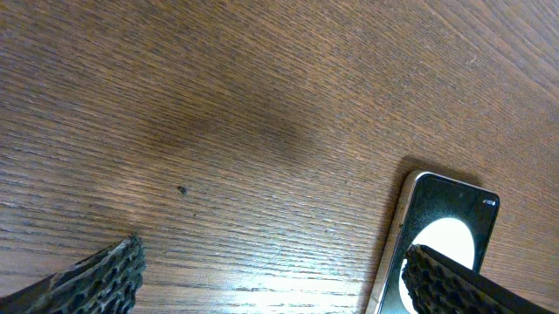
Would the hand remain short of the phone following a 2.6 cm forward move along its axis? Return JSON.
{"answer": true}
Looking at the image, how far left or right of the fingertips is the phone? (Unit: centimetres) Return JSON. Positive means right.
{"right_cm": 8.8}
